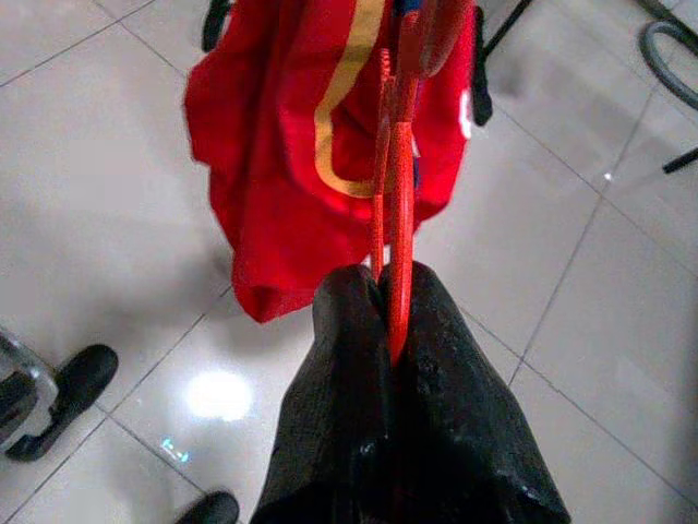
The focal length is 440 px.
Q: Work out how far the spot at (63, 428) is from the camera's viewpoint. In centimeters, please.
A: 64.8
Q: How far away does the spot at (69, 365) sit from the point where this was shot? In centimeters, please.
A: 66.5
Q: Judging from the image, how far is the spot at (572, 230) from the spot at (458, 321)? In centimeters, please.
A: 106.8
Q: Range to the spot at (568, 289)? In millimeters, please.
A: 958
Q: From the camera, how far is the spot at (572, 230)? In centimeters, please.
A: 101.3
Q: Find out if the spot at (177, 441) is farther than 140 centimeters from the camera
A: No
